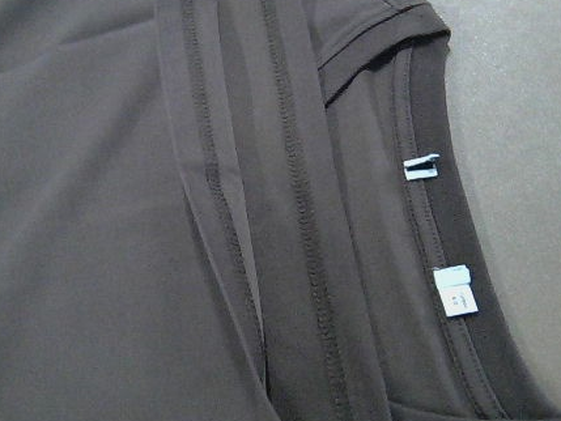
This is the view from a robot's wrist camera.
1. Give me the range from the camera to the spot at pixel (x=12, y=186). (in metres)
0.320
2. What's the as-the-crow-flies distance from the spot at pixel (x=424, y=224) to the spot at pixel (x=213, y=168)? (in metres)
0.101
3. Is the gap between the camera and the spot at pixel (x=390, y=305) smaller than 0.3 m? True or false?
true
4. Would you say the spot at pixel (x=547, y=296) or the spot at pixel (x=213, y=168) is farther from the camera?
spot at pixel (x=213, y=168)
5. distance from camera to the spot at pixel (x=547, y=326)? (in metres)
0.228
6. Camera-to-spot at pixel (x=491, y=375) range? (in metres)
0.224
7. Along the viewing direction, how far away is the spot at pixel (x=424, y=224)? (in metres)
0.251
